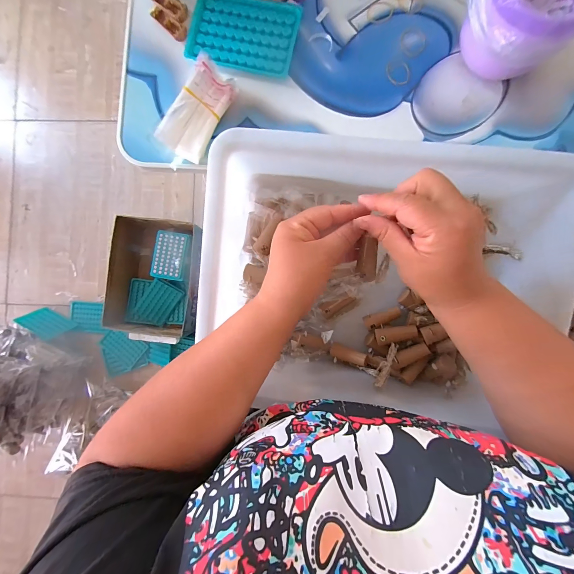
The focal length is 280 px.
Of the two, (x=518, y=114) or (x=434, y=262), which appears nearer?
(x=434, y=262)

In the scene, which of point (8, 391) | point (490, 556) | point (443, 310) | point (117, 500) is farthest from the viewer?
point (8, 391)

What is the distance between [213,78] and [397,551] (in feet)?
1.54

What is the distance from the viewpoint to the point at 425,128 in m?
0.34

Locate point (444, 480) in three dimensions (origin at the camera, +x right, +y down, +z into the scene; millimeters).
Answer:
(107, 132, 188)

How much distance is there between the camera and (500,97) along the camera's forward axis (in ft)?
1.11

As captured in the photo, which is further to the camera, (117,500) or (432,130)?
(432,130)

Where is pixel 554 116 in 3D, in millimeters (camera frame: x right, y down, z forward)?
(325, -207, 336)

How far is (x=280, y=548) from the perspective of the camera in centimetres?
15.9

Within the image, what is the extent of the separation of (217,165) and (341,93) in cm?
20.2

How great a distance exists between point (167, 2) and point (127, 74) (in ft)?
0.34

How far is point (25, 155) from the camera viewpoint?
973 millimetres

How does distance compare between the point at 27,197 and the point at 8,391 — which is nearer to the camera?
the point at 8,391

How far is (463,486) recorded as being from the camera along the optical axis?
0.602 feet

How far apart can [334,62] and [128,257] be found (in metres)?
0.72

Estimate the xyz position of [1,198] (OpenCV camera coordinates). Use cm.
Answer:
(-100.2, -31.0, 97.1)

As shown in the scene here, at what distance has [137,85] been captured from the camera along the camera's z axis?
36.8 centimetres

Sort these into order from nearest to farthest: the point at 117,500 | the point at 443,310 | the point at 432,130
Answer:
the point at 117,500
the point at 443,310
the point at 432,130

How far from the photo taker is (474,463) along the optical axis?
193mm

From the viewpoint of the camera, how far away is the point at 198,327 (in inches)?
11.66

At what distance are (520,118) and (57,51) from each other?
1.40 metres

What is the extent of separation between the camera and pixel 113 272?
781 millimetres

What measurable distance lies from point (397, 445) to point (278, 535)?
4.09 inches
